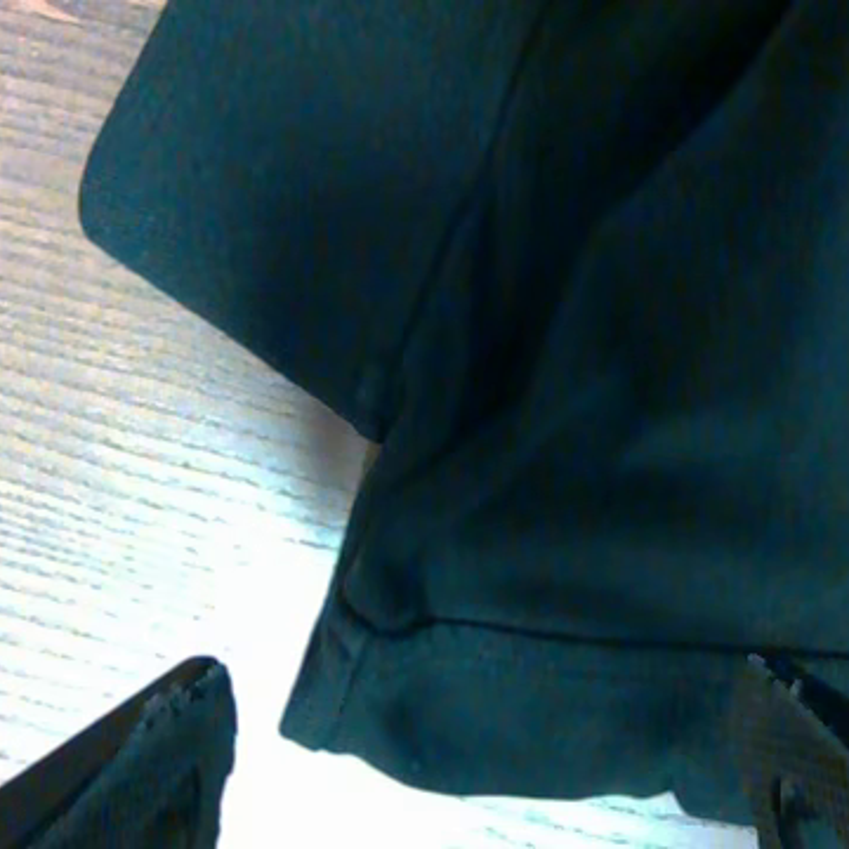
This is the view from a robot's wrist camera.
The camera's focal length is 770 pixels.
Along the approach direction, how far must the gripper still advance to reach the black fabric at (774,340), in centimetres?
6.2 cm.
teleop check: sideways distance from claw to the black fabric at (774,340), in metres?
Right 0.054 m.
